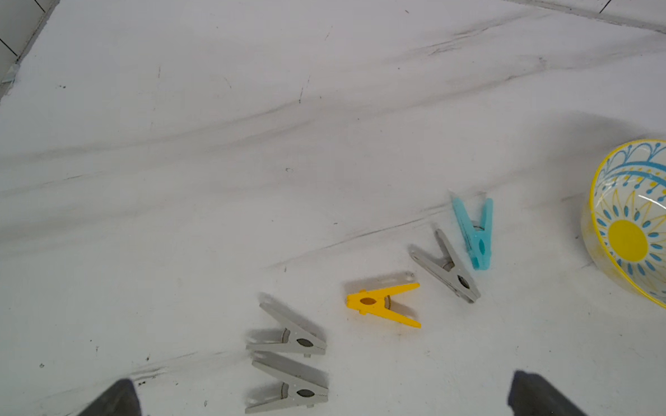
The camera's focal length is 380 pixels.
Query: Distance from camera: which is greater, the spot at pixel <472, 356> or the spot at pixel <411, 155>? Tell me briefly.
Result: I'd go with the spot at pixel <411, 155>.
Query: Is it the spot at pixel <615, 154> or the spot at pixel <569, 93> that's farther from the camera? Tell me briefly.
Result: That would be the spot at pixel <569, 93>.
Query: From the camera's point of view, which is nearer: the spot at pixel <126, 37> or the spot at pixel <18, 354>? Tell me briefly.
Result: Should be the spot at pixel <18, 354>.
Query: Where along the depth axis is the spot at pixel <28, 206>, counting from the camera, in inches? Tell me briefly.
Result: 11.5 in from the camera.
